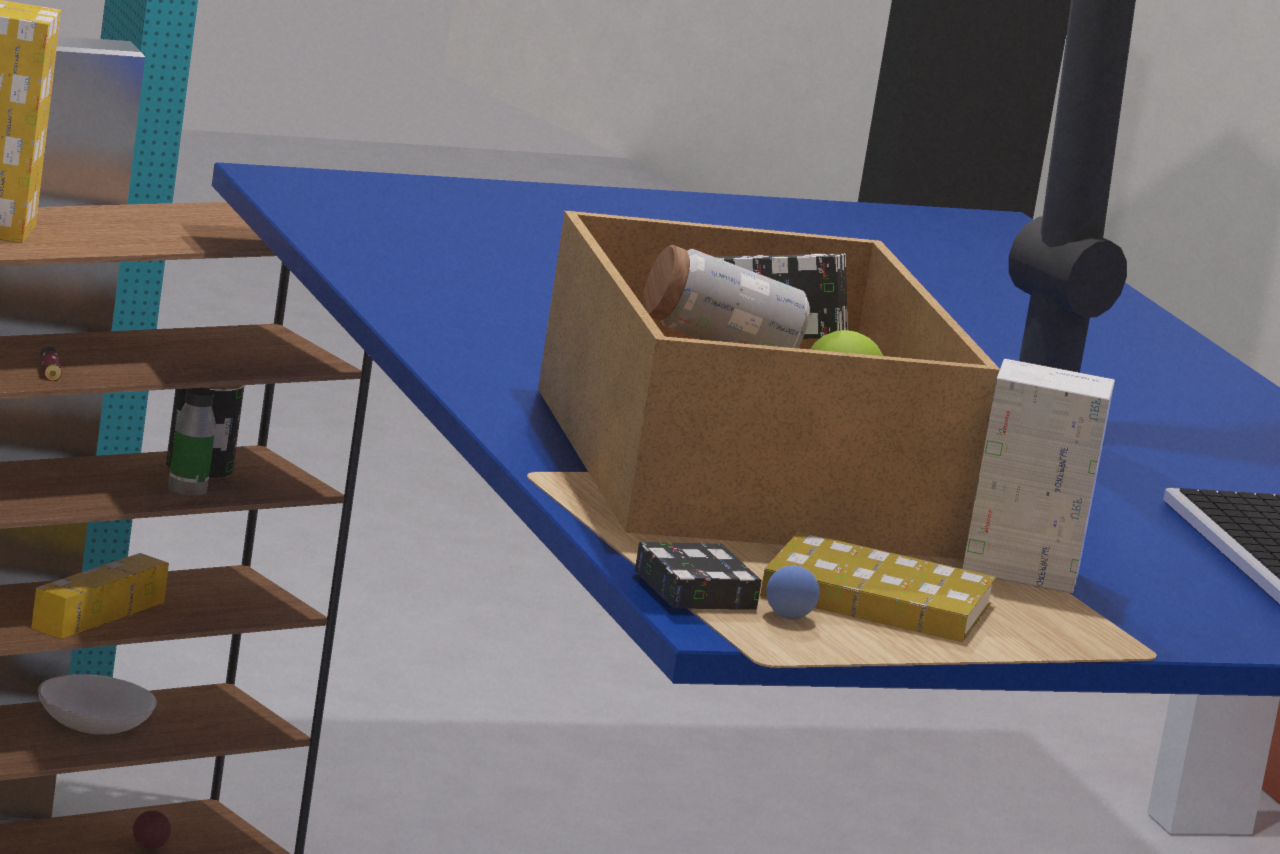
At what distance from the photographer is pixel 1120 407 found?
4.507 meters

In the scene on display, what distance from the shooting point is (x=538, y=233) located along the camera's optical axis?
4.815 metres

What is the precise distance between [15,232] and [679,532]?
115.1 cm

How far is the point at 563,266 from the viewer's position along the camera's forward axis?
4195 mm

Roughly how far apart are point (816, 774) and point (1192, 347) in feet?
3.711

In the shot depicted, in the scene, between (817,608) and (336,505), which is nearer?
(817,608)

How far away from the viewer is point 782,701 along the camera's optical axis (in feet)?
19.541

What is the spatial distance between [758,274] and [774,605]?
16.78 inches

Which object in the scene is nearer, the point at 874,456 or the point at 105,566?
the point at 874,456

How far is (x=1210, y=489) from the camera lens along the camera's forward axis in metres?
4.281

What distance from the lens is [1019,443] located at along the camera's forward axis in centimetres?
388.3

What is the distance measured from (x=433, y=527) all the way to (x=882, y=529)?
2540 millimetres

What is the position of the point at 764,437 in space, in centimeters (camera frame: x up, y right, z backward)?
(-0.9, 10.4, -388.4)

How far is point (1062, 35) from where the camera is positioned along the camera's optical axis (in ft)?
20.612

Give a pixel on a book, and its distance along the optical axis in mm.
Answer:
(888, 586), 3777 mm

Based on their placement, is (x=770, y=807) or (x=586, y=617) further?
(x=586, y=617)

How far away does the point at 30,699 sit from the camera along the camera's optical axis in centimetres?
514.8

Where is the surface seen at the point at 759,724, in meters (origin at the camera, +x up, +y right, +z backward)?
(-0.376, 0.151, -5.861)
